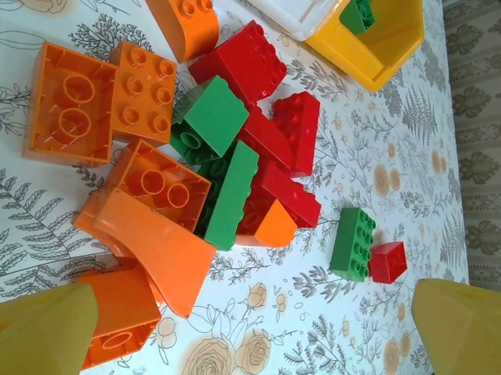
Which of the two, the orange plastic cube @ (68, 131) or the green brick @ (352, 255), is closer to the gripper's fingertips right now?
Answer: orange plastic cube
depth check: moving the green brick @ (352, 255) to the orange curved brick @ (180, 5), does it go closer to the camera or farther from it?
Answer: closer
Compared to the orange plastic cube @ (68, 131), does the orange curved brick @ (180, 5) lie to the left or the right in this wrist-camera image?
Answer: right
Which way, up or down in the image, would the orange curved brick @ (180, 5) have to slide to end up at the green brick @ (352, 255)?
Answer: down
